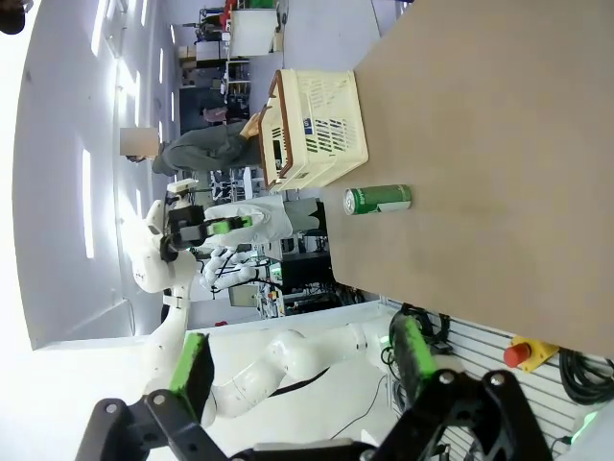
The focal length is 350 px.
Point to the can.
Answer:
[379, 199]

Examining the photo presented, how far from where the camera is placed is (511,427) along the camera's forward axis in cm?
7.2

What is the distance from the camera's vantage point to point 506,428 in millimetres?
74

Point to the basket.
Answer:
(317, 140)
